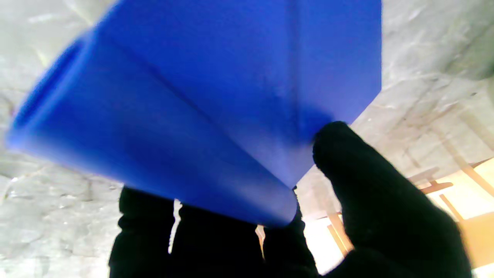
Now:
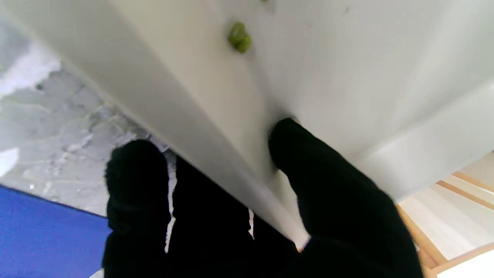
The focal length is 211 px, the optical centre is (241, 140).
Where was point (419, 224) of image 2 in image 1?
out of view
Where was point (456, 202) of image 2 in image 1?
out of view
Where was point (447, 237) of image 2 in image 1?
out of view
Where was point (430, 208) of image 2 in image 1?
out of view
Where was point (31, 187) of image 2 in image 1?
out of view
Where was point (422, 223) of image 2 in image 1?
out of view
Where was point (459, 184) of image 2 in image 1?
out of view
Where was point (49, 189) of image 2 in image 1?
out of view
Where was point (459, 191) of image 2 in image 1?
out of view
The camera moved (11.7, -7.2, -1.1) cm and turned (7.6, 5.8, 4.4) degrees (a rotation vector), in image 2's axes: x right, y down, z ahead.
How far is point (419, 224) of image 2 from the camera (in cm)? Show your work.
In image 1: out of view, so can't triangulate
Depth by eye ≈ 32.3 cm
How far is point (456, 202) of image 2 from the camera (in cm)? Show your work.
In image 1: out of view, so can't triangulate
Depth by eye ≈ 32.3 cm
